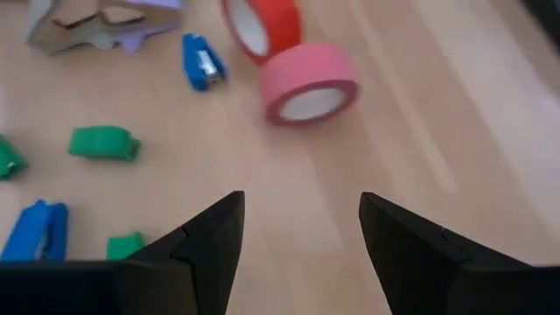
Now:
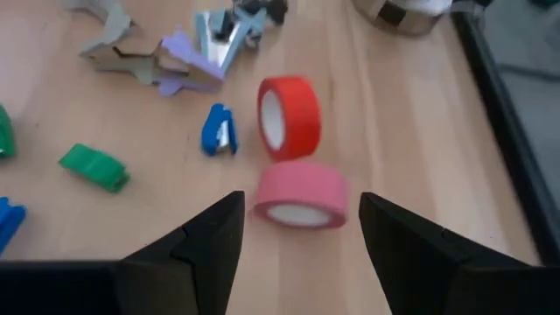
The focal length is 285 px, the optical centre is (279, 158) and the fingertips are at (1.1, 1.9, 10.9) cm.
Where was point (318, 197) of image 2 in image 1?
[324, 75]
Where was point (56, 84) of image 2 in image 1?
[22, 84]
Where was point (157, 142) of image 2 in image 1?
[148, 99]
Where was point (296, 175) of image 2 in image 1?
[291, 62]
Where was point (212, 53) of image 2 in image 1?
out of view
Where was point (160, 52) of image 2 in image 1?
[103, 6]
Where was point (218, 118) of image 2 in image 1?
[192, 48]
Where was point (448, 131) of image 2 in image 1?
out of view
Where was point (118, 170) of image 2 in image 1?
[125, 136]
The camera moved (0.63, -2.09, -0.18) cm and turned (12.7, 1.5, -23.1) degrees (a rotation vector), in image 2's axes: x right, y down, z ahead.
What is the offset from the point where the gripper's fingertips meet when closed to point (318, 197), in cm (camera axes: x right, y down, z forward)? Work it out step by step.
Match in image 1: (324, 75)
Lens distortion: small
Corrected for the turn = (324, 75) rotated by (-12.7, -1.5, 23.1) degrees = (331, 161)
Disparity in y = 161 - 197 = -36 px
Pixels from centre = 161 - 158 = 3 px
Depth = (focal length · move down - pixels from centre · move ahead) / disparity = (285 · (-2.09) - 3 · (-0.18)) / (-36) = (-595.65 - (-0.54)) / (-36) = -595.11 / (-36) = 16.5 cm
Right of the camera = (x - centre x) · depth / focal length = (318 - 279) · 16.5 / 285 = 2.3 cm
Down from the camera = (y - centre y) · depth / focal length = (197 - 158) · 16.5 / 285 = 2.3 cm
From the fingertips = (right, down, depth) - fingertips = (2.3, 2.3, 16.5) - (1.1, 1.9, 10.9) = (1.2, 0.4, 5.6) cm
Is that point where the fingertips would close? no
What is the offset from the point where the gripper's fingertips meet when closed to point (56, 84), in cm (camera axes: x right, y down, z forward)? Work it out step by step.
Match in image 1: (22, 84)
Lens distortion: small
Corrected for the turn = (22, 84) rotated by (-12.7, -1.5, 23.1) degrees = (62, 56)
Disparity in y = 56 - 84 = -28 px
Pixels from centre = 56 - 158 = -102 px
Depth = (focal length · move down - pixels from centre · move ahead) / disparity = (285 · (-2.09) - (-102) · (-0.18)) / (-28) = (-595.65 - 18.36) / (-28) = -614.01 / (-28) = 21.9 cm
Right of the camera ≈ -17.4 cm
Down from the camera ≈ -5.7 cm
From the fingertips = (right, down, depth) - fingertips = (-17.4, -5.7, 21.9) - (1.1, 1.9, 10.9) = (-18.5, -7.6, 11.0) cm
Is that point where the fingertips would close? no
